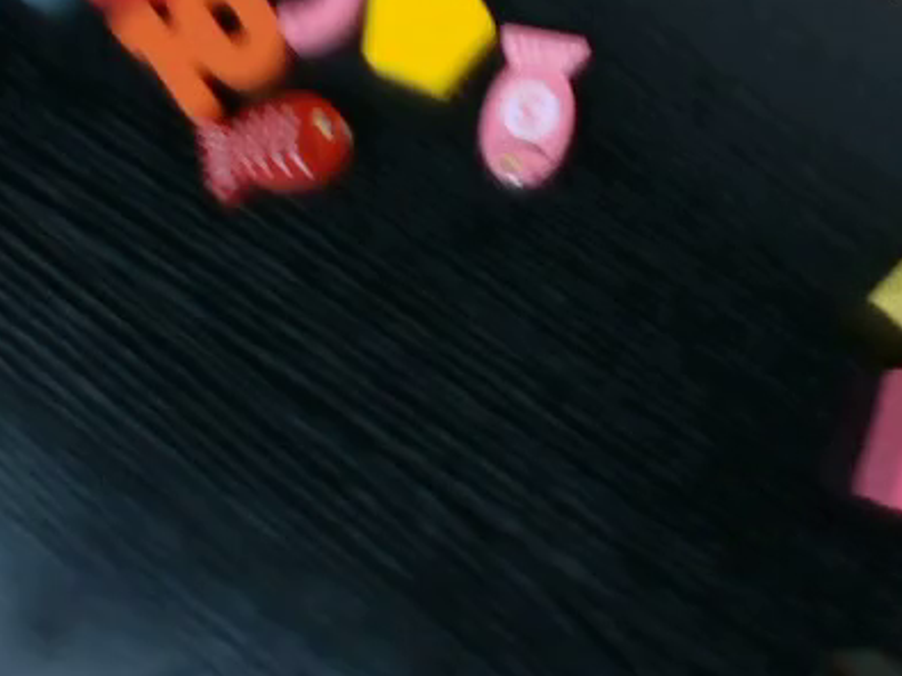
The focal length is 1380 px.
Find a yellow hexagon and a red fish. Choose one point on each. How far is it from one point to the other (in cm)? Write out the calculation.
Yellow hexagon: pixel (428, 28), depth ~ 37.0 cm
Red fish: pixel (284, 147), depth ~ 37.2 cm
Gap in the image plane ~ 5.0 cm
Depth gap = 37.2 - 37.0 = 0.2 cm
Distance = sqrt(gap in the image plane**2 + depth gap**2) = sqrt(5.0**2 + 0.2**2) = 5.0 cm
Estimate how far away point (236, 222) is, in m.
0.387
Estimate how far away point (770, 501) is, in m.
0.374
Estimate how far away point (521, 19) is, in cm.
37.8
